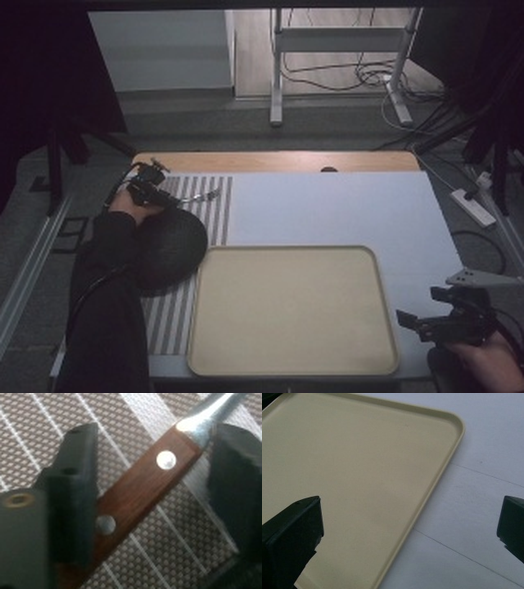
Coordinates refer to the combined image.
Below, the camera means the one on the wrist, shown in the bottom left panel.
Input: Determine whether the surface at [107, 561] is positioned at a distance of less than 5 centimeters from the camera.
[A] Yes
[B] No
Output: B
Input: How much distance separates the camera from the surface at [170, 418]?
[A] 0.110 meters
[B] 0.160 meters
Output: A
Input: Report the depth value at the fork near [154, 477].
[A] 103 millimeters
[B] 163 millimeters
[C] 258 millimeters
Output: A
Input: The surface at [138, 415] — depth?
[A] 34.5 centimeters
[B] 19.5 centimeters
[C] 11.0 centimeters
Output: C
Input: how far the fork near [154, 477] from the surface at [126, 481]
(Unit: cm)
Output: 0.9 centimeters.
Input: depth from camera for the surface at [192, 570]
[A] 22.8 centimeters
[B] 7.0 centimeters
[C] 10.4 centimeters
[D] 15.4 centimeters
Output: C
